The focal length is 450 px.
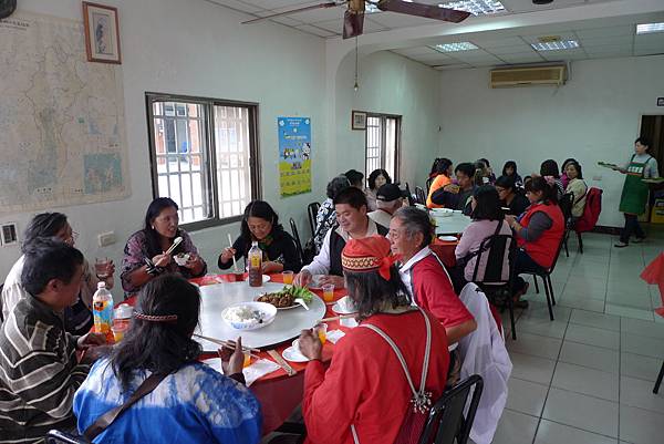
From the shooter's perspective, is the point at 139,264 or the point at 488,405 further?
the point at 139,264

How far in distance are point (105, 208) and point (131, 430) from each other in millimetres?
2349

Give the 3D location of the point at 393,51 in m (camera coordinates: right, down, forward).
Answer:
(0.91, -2.51, 6.57)

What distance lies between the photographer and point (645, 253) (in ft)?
20.7

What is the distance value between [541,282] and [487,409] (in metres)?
3.61

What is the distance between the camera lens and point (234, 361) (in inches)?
59.7

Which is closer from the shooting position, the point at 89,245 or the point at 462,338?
the point at 462,338

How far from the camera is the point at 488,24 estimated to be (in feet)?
14.4

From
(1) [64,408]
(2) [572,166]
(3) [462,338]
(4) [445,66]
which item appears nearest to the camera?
(1) [64,408]

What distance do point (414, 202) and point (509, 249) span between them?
250 centimetres

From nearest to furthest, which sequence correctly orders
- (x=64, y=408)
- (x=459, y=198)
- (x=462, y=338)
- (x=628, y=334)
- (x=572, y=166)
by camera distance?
(x=64, y=408), (x=462, y=338), (x=628, y=334), (x=459, y=198), (x=572, y=166)

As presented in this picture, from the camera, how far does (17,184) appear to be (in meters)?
2.65

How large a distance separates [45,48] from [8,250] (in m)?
1.24

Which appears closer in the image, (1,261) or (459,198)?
(1,261)

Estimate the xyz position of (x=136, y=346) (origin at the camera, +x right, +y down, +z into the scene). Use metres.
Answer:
(-0.51, 0.32, 1.16)

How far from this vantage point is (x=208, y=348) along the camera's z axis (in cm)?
172

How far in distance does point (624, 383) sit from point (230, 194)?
359 centimetres

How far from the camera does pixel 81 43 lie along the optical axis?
2898 millimetres

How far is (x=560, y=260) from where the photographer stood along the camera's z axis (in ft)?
19.5

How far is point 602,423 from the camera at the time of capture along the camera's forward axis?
2.53m

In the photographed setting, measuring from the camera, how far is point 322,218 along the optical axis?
158 inches

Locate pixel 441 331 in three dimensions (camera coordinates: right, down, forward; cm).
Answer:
(35, 35, 143)

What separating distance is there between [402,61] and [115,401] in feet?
22.2
